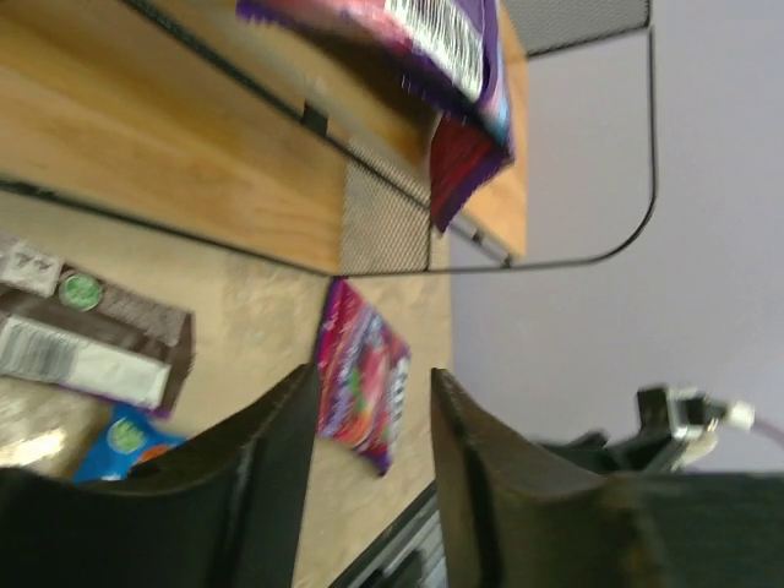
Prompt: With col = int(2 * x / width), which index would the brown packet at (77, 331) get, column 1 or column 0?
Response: Column 0.

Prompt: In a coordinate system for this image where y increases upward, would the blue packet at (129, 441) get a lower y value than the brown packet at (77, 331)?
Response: Yes.

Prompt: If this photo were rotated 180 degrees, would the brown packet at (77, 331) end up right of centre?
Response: Yes.

